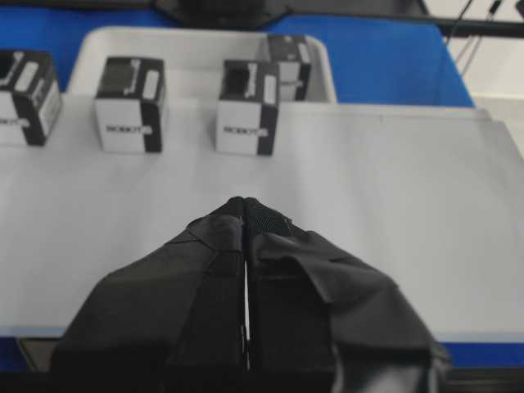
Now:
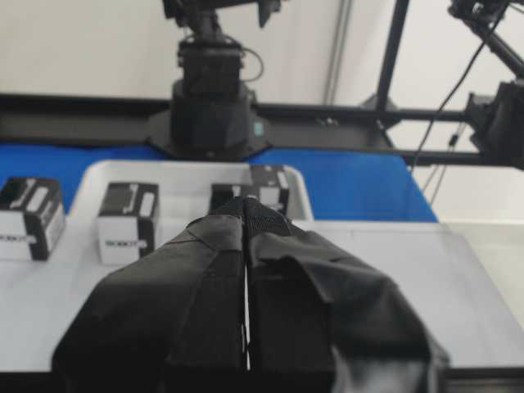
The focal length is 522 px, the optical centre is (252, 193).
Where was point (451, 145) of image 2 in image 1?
[492, 12]
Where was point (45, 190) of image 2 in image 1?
[35, 66]
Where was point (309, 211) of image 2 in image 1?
[331, 90]
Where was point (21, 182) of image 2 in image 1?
[8, 56]
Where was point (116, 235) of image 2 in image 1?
[118, 119]
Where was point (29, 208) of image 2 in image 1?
[17, 87]
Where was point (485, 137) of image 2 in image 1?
out of view
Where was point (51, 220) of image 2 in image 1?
[44, 101]
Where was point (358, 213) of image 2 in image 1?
[385, 91]
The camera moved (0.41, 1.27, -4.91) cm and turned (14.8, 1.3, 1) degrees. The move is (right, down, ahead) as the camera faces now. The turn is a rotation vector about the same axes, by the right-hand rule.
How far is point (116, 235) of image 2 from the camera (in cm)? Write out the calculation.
In image 1: (118, 119)
Lens distortion: small
Without the rotation = (118, 119) rotated by (-14.8, -1.3, -1) degrees = (105, 257)
Parallax in y = 257 - 235 = 22 px
Pixels from centre = 257 - 193 = 64 px
Depth = (focal length * move down - pixels from centre * move ahead) / parallax = (522 * 1.27 - 64 * (-4.91)) / 22 = (662.94 - (-314.24)) / 22 = 977.18 / 22 = 44.4 cm
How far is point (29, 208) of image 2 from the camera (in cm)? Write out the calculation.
In image 1: (17, 87)
Lens distortion: small
Without the rotation = (17, 87) rotated by (-14.8, -1.3, -1) degrees = (6, 227)
Parallax in x = 6 - 29 = -23 px
Pixels from centre = 6 - 252 = -246 px
Depth = (focal length * move right - pixels from centre * move ahead) / parallax = (522 * 0.41 - (-246) * (-4.91)) / (-23) = (214.02 - 1207.86) / (-23) = -993.84 / (-23) = 43.2 cm
